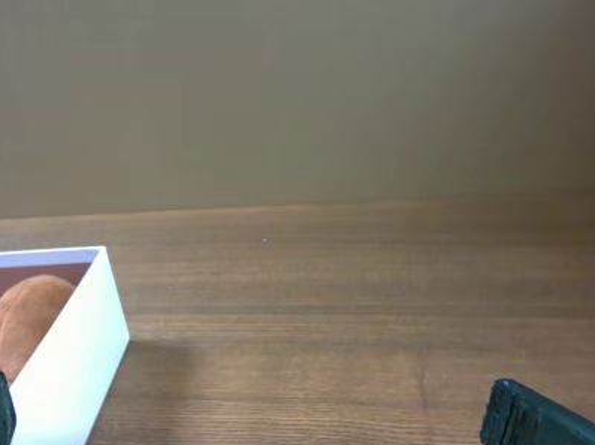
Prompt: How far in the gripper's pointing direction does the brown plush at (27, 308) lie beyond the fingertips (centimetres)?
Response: 19.3 cm.

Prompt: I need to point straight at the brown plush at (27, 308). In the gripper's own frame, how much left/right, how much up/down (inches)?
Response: Left: 6.0 in / down: 4.5 in.

